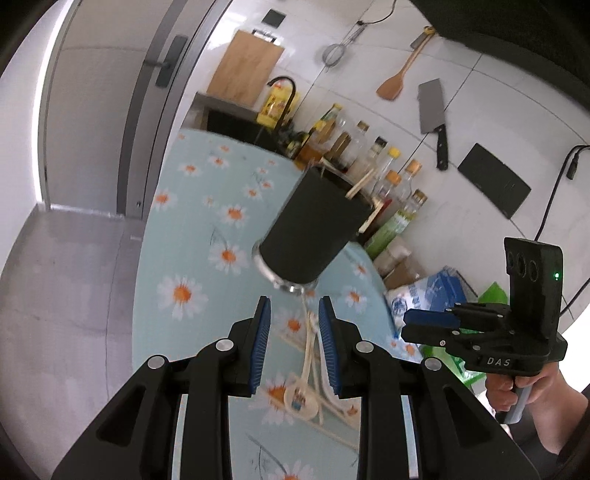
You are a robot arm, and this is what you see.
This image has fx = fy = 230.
max dimension of the dark cylindrical holder @ x=316, y=222 (inches) = 7
estimated width of the dark cylindrical holder @ x=316, y=222 (inches) = 4
farther from camera (the wooden spatula vs the cleaver) = wooden spatula
the dark cylindrical holder @ x=316, y=222 depth (inches) = 11
